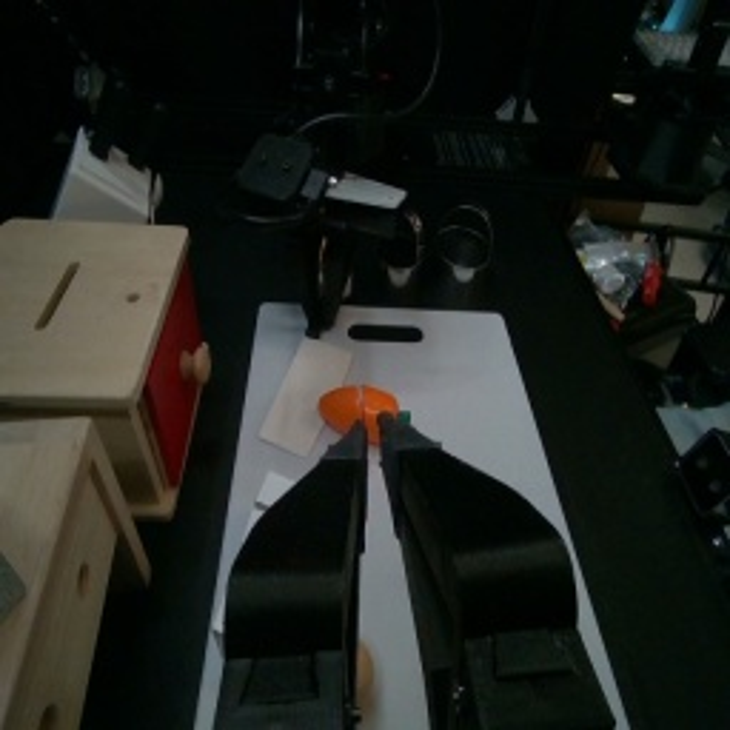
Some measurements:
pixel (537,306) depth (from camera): 19.4 inches.
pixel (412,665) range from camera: 11.2 inches.
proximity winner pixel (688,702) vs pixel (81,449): Pixel (81,449).
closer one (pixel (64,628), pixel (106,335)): Pixel (64,628).
